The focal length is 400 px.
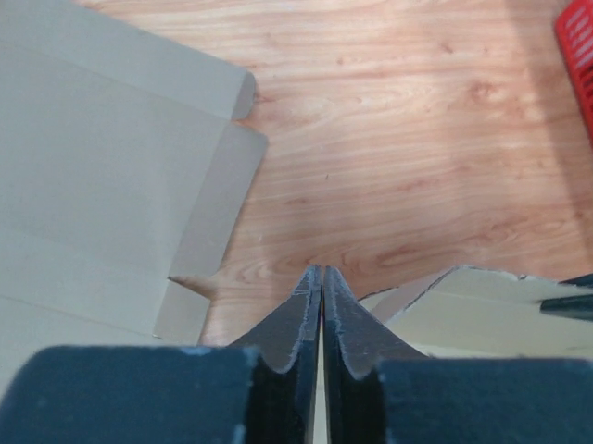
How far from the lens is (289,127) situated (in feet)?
1.51

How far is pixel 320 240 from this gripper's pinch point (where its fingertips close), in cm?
29.6

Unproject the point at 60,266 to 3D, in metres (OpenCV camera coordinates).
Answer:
(-0.229, 0.044, 0.403)

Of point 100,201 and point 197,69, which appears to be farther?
point 197,69

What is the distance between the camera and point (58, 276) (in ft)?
1.32

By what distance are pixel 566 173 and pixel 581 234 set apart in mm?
83

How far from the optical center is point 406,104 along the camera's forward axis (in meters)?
0.49

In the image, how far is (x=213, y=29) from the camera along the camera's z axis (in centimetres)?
46.8

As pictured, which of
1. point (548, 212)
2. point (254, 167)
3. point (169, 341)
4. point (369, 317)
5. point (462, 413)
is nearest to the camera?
point (462, 413)

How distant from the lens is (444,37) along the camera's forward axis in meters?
0.51

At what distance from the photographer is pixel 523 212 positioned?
1.594ft

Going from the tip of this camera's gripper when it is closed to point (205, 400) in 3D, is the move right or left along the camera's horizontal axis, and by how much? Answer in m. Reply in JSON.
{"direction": "left", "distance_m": 0.016}

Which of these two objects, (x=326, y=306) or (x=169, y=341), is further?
(x=169, y=341)

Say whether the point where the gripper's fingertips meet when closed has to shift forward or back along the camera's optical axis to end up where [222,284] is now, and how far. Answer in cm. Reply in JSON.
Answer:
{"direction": "forward", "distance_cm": 27.4}

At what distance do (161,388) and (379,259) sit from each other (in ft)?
1.42

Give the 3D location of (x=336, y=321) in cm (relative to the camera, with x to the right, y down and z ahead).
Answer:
(0.9, 2.3, 9.1)

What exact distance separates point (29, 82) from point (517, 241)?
575mm

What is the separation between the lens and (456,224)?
47.1cm

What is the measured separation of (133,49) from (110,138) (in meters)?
0.10

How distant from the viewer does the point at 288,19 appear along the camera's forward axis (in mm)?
483

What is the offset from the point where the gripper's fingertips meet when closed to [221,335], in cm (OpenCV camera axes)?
(-8.5, 9.7, 26.6)

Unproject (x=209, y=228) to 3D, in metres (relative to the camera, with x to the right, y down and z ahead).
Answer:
(-0.090, 0.007, 0.428)

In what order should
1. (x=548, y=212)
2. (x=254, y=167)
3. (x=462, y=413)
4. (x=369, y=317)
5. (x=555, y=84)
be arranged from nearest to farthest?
(x=462, y=413), (x=369, y=317), (x=254, y=167), (x=548, y=212), (x=555, y=84)

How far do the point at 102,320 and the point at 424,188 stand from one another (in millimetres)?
376

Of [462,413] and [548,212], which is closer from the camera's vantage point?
[462,413]

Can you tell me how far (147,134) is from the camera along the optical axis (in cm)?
43.6

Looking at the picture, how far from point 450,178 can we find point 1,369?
50.6cm
